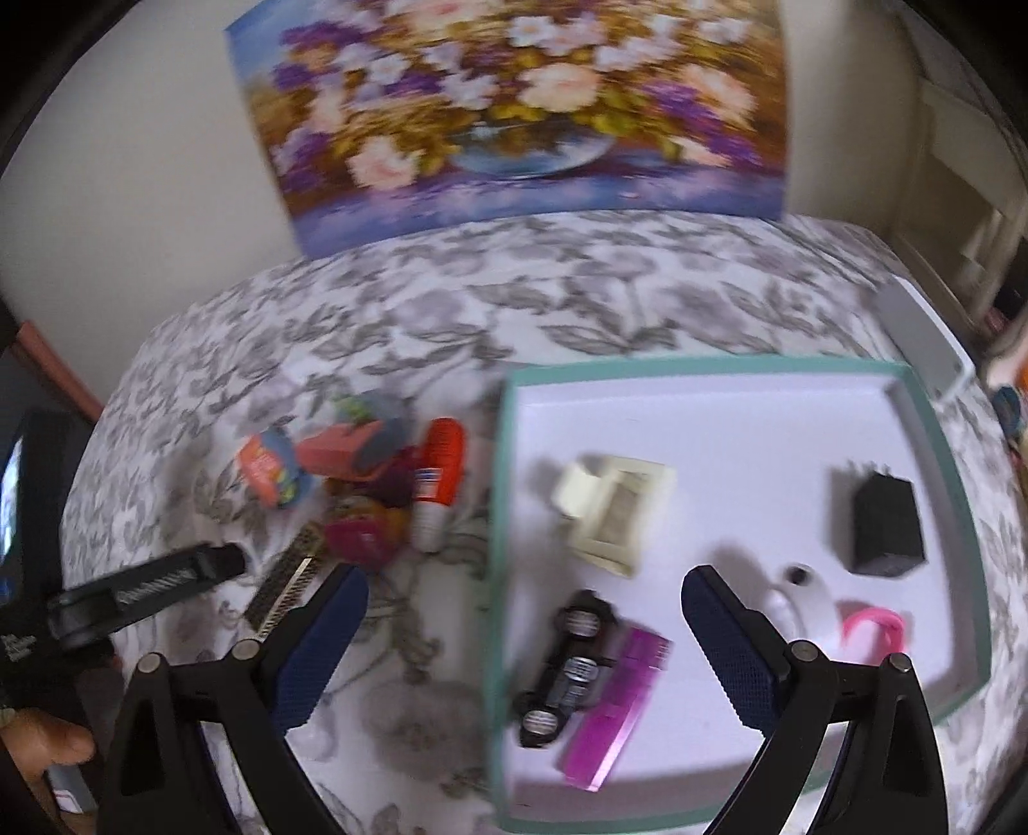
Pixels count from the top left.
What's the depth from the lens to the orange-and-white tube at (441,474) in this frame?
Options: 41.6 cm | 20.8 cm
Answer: 20.8 cm
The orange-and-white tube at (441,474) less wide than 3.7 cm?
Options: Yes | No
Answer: Yes
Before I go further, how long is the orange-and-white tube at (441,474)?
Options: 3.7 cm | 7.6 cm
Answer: 7.6 cm
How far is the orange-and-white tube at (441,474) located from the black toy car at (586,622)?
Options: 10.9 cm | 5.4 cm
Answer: 10.9 cm
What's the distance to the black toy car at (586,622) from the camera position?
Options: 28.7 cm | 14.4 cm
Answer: 14.4 cm
